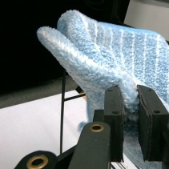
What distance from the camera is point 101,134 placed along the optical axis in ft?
0.213

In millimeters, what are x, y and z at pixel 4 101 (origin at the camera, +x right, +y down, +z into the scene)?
(-646, 139, 1543)

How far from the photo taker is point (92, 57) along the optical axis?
0.466 ft

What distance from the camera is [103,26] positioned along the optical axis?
0.580 ft

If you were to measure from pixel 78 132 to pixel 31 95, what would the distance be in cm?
126.1

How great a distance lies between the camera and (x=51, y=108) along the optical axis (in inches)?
21.66

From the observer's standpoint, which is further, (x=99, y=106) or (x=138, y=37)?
(x=138, y=37)

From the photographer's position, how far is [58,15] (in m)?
1.370

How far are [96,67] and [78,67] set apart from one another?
14mm

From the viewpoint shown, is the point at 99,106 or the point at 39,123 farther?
the point at 39,123

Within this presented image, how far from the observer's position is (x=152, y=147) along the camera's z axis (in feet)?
0.246

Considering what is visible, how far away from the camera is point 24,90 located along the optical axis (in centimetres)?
171.1

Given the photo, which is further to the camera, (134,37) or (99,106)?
(134,37)

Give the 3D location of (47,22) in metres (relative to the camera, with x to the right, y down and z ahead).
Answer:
(-0.267, -0.460, 1.365)

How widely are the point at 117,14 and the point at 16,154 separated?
4.101 feet

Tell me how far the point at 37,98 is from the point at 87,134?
5.315ft

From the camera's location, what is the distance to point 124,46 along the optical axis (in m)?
0.171
